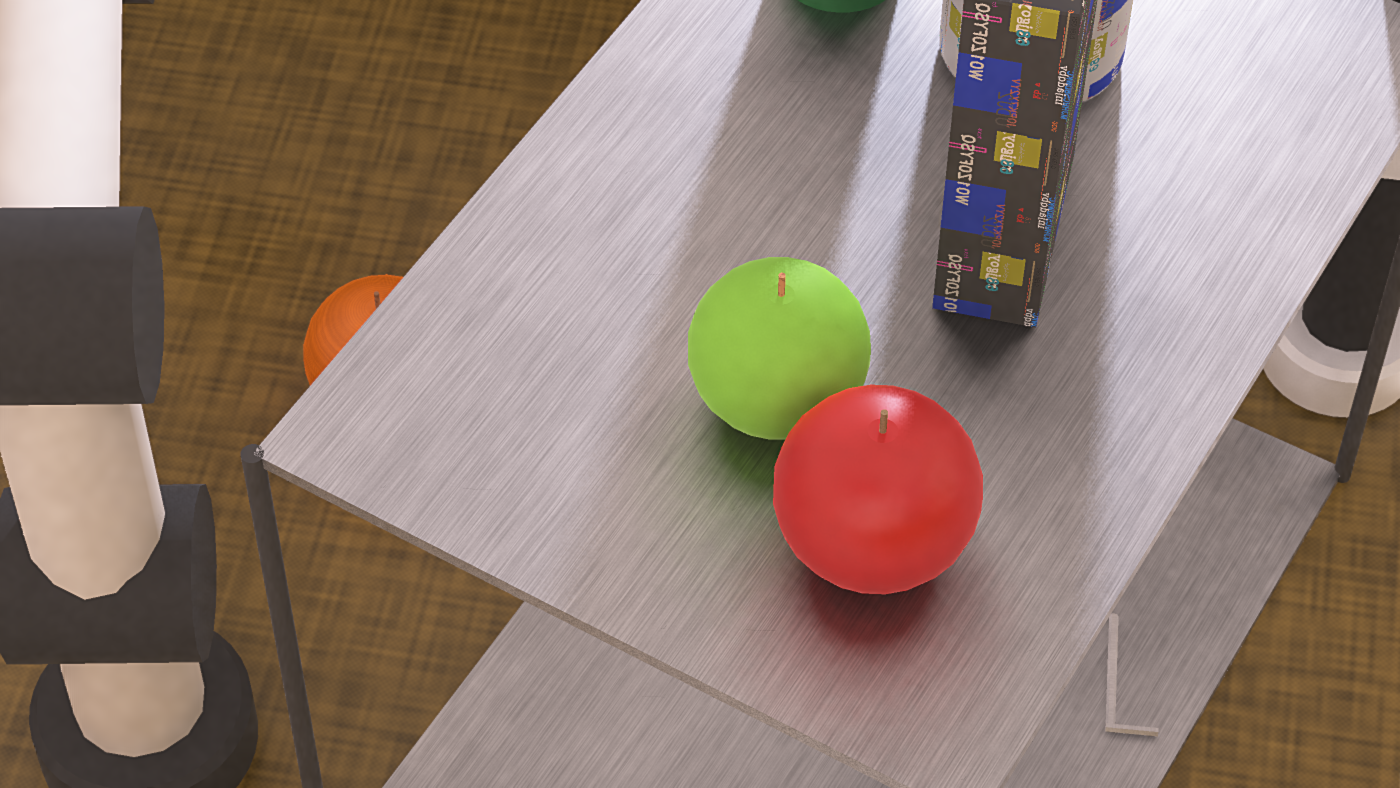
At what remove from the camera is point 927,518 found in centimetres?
103.2

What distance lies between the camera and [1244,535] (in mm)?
1457

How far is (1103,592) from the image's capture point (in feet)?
3.537

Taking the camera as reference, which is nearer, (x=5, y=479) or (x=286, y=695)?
(x=286, y=695)

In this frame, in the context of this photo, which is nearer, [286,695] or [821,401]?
[821,401]

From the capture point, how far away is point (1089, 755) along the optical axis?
138.2 centimetres

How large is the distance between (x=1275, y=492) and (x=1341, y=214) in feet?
1.016

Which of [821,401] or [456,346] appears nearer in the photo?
[821,401]

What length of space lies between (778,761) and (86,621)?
0.319m

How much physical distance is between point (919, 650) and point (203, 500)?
14.27 inches

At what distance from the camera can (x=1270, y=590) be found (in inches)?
56.60

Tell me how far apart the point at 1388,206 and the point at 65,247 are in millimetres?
614

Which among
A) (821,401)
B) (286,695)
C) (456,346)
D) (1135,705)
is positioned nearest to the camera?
(821,401)

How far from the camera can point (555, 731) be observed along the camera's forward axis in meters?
1.388

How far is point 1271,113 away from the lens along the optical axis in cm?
121.9

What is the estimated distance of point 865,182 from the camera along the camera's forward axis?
119.5 cm

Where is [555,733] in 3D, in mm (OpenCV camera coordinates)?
(-65, 152, 1388)

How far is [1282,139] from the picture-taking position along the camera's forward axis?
121.0 centimetres

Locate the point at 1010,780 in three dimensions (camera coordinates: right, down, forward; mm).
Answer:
(138, 172, 1374)

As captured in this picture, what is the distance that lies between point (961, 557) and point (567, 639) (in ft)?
1.212

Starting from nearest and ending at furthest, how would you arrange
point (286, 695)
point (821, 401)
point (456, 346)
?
point (821, 401)
point (456, 346)
point (286, 695)

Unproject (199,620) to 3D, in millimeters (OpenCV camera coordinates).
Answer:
(-206, 93, 1271)

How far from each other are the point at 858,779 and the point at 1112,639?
0.139m
